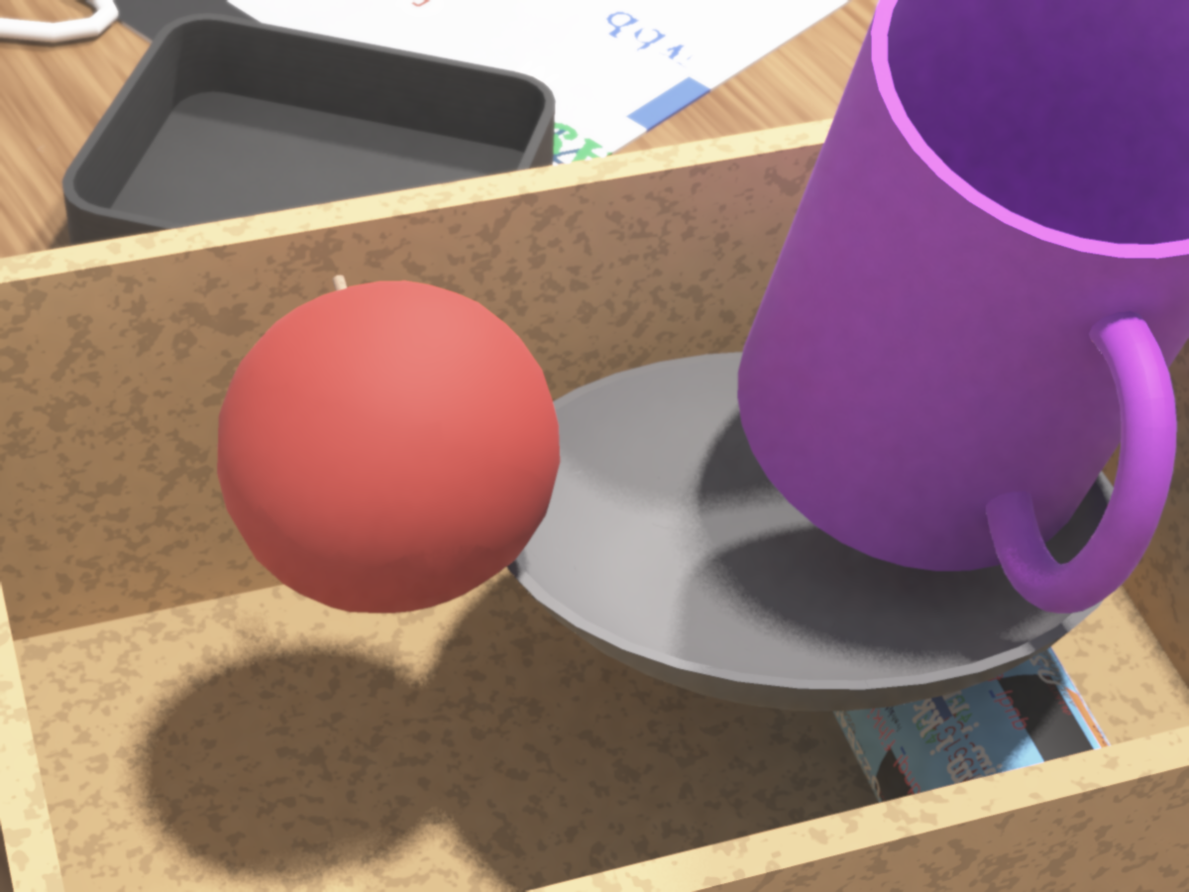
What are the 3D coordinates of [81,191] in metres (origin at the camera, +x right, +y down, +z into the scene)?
(-0.150, -0.074, 0.689)

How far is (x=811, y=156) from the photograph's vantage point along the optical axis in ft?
1.865

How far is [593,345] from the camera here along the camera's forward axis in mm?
589

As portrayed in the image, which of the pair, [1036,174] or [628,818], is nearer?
[1036,174]

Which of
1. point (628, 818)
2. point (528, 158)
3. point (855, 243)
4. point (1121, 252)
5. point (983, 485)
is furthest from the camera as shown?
point (528, 158)

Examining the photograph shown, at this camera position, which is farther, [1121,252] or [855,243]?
[855,243]

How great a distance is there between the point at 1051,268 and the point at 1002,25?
0.270 feet

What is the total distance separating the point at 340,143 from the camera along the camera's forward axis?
743mm

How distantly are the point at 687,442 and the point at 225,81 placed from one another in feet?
0.834

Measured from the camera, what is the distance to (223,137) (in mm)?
742

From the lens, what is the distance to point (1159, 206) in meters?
0.502

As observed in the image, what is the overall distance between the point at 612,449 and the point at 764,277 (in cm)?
6.2

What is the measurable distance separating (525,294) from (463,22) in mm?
253

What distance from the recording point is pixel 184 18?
0.738 metres

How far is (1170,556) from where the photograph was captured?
0.600 metres

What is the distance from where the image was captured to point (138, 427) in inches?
22.02

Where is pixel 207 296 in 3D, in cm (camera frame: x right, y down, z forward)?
(-8.8, -3.4, 53.8)

